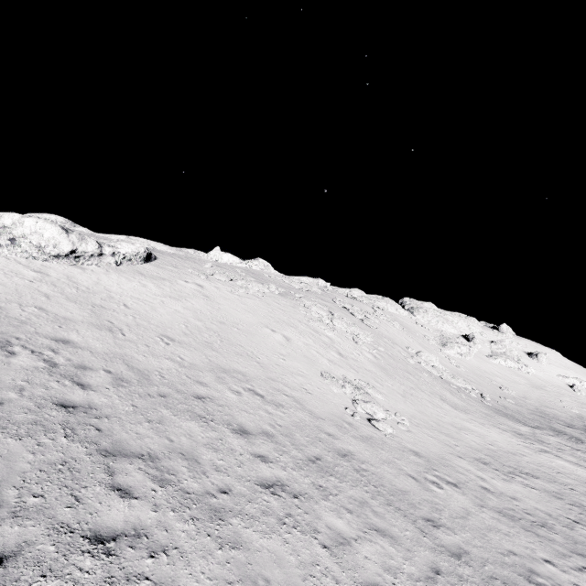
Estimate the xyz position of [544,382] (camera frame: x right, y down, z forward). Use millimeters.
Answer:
(49190, 17472, 57344)

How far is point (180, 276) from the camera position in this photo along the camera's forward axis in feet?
82.2

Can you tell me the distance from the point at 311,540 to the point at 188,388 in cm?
657

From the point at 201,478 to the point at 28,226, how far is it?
18.7m

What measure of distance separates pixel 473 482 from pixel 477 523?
331cm

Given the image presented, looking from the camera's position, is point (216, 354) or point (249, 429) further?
point (216, 354)

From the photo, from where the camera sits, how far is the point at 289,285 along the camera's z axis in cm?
3872

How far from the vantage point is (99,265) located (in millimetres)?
21094

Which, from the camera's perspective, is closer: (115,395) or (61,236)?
(115,395)

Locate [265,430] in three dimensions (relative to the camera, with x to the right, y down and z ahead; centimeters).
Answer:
(-102, 502, 1067)

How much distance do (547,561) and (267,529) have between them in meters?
9.82

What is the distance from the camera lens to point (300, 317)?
26.9 meters

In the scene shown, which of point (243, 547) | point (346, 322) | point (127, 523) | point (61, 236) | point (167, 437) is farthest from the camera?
point (346, 322)

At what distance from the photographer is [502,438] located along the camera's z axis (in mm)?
20891

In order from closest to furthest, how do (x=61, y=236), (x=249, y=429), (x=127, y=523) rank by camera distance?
(x=127, y=523) → (x=249, y=429) → (x=61, y=236)

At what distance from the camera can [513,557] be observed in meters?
9.19

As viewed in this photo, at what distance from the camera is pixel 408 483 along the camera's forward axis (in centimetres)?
1111

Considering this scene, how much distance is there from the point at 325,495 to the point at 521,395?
51.6 m

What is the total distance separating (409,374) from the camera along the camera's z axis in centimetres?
2545

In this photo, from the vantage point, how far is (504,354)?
210ft

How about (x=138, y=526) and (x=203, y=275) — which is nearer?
(x=138, y=526)

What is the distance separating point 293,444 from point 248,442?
184cm

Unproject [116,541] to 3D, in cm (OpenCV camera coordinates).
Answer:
(-309, 436, 514)
